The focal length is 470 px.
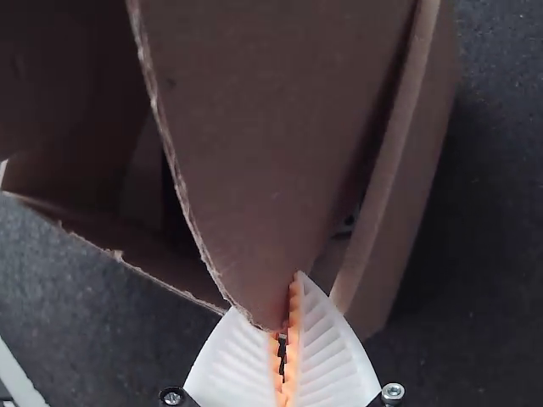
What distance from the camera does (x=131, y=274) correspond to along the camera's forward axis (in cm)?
25.7

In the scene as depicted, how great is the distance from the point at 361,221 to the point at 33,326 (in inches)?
10.25

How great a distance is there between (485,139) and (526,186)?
0.031 meters

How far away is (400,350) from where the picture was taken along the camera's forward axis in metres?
0.195

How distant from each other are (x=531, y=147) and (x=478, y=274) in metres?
0.069

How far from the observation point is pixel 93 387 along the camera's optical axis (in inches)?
9.77

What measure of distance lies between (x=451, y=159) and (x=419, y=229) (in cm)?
3.8

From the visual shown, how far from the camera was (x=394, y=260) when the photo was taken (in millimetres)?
171

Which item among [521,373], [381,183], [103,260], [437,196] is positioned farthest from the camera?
[103,260]

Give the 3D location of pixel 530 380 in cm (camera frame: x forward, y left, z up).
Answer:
(16.8, -11.4, -7.6)

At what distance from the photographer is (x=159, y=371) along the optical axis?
23.5 cm

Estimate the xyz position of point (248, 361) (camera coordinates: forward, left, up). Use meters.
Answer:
(0.117, 0.008, -0.039)

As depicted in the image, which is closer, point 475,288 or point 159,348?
point 475,288

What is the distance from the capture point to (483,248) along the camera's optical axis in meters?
0.193

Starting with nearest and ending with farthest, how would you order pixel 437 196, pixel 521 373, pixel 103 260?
pixel 521 373
pixel 437 196
pixel 103 260

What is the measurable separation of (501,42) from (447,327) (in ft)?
0.506

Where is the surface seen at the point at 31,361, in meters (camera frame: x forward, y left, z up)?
(0.273, 0.175, -0.106)

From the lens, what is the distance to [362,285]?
5.07 inches

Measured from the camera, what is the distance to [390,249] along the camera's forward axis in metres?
0.153

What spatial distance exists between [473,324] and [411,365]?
0.108 ft

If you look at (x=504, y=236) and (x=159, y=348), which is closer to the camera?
(x=504, y=236)

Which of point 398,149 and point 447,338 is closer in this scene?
point 398,149

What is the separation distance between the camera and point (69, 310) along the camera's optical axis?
0.268m
